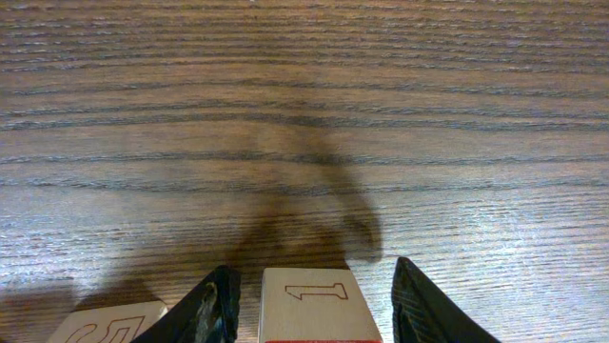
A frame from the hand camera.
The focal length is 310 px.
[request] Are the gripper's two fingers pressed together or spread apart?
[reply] They are spread apart.
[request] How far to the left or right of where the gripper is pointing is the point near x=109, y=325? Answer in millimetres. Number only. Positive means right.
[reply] -57
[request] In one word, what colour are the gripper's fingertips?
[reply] Black
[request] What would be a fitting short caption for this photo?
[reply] Gripper over blocks on a wood-grain table
